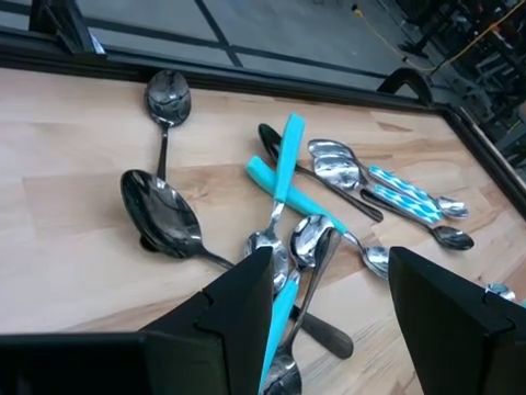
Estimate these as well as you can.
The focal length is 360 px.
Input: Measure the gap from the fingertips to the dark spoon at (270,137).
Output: About 24.4 cm
